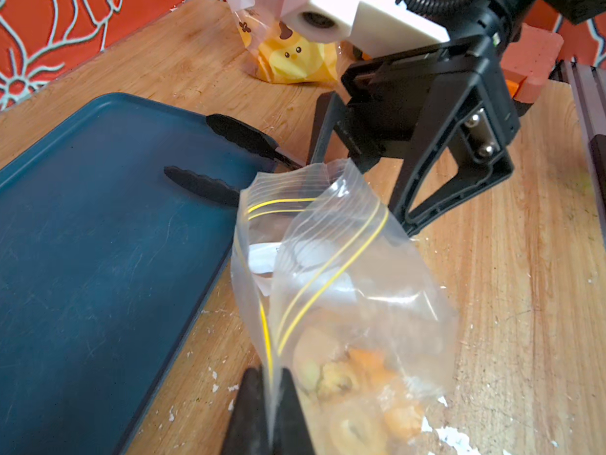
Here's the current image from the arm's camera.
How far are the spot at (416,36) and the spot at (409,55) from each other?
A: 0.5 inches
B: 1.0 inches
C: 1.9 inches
A
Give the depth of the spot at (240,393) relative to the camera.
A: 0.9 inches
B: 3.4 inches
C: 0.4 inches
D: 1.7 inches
B
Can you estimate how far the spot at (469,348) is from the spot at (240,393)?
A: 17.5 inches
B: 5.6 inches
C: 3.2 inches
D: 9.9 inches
D
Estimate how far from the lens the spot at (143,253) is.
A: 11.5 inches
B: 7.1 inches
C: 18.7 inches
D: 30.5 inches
A
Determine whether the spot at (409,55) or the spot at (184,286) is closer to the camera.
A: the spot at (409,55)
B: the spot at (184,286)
A
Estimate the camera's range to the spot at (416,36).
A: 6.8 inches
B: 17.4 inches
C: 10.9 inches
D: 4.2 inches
A
